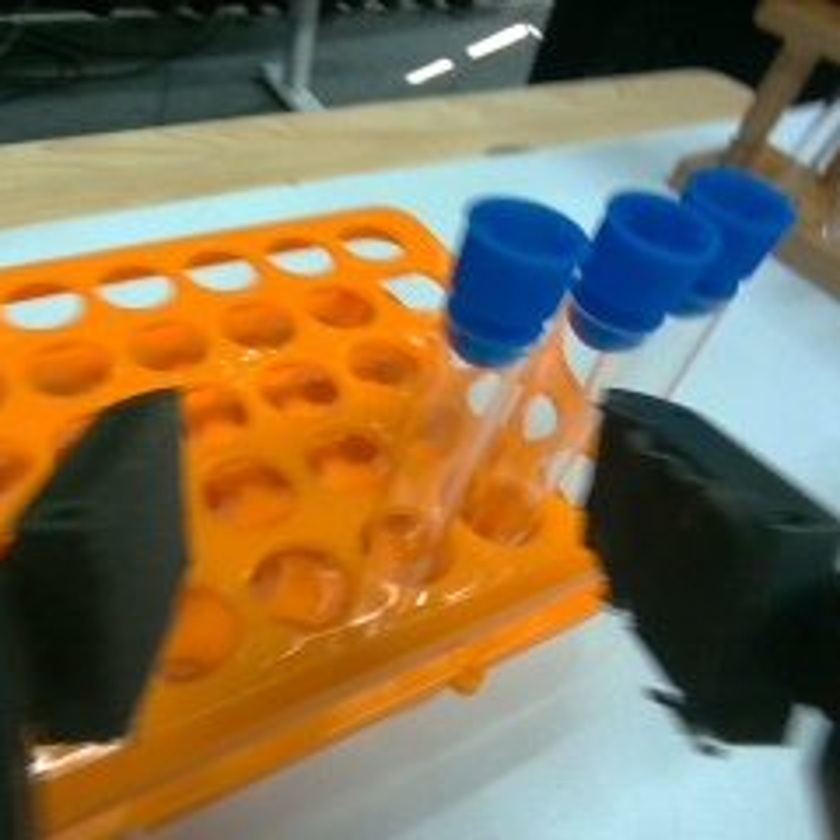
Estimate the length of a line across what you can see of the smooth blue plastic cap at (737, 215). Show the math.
True span ~ 1.9 cm
Endpoints: (733, 295), (740, 169)
Span in the image = sqrt((740 - 733)**2 + (295 - 169)**2) = 126 px
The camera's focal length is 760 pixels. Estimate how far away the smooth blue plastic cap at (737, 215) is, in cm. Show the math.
Distance = focal length * true span / span in the image = 760 * 1.9 / 126 = 11.5 cm
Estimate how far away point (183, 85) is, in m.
1.75
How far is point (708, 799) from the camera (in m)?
0.17
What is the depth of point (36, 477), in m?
0.14
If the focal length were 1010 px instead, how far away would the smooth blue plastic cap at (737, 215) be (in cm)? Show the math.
Distance = focal length * true span / span in the image = 1010 * 1.9 / 126 = 15.2 cm
